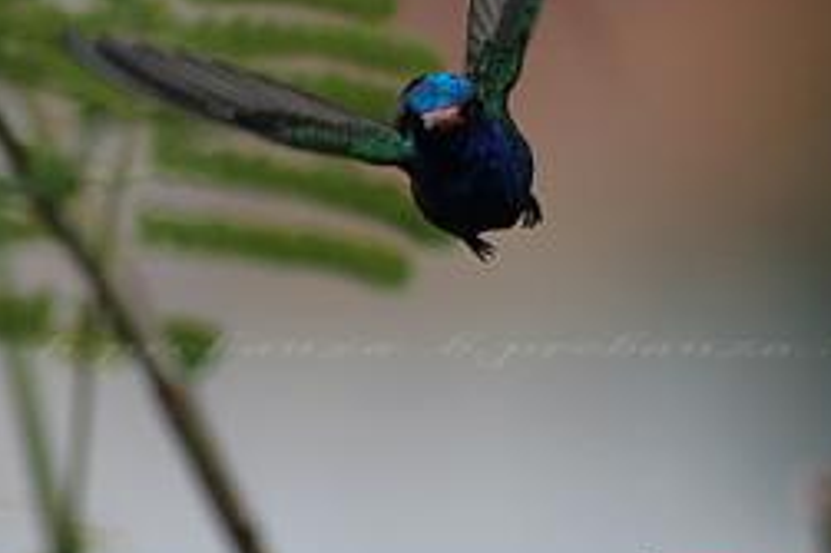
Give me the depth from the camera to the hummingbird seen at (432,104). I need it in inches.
About 28.3 inches
